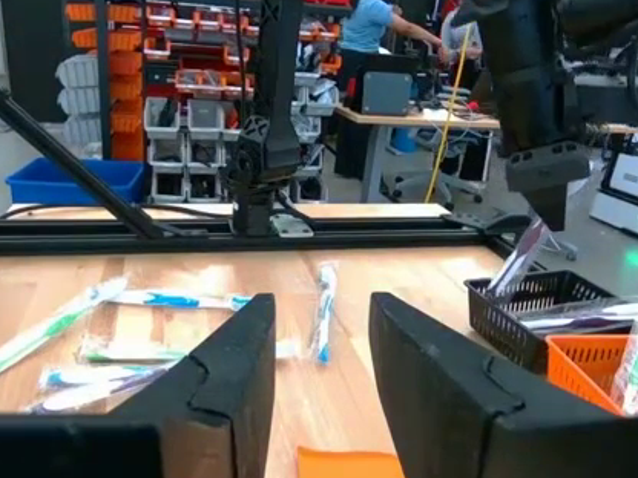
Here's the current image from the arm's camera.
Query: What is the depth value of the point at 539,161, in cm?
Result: 38 cm.
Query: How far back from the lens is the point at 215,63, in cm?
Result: 218 cm.
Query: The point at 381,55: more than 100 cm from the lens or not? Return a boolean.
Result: True
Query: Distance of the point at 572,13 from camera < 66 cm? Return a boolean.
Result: True
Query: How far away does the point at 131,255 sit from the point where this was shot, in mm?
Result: 629 mm.
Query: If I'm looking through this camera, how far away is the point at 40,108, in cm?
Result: 393 cm.
